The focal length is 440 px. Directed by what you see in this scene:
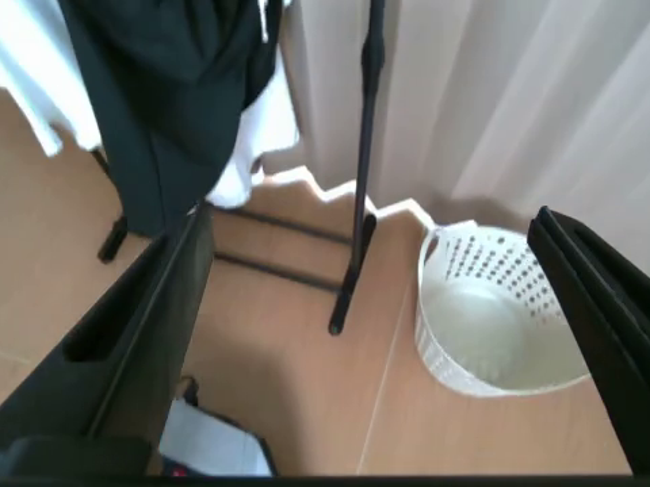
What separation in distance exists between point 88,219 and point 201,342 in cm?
56.2

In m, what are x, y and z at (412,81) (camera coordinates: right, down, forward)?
(0.193, -0.357, 0.950)

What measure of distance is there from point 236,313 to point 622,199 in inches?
43.18

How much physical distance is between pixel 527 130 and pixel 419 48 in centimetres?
33.0

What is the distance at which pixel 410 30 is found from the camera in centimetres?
83.3

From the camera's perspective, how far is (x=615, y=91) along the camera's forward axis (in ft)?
2.712

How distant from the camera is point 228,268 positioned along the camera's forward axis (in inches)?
52.57

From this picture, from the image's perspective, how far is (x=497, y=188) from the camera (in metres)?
1.212

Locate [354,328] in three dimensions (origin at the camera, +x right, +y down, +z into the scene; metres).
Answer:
(0.085, 0.243, 1.255)

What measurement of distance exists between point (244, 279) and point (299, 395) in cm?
37.9

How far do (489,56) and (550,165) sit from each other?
373 mm

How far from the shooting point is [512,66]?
85.0cm

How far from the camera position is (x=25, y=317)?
125.2 centimetres

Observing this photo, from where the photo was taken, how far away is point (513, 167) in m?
1.112

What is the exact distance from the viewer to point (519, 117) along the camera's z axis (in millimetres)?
960

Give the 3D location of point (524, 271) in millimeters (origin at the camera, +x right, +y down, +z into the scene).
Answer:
(563, 78, 1202)

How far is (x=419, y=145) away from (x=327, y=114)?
257 mm

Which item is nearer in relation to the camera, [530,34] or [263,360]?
[530,34]

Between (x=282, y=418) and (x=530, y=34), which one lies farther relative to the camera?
(x=282, y=418)

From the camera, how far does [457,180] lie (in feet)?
4.037
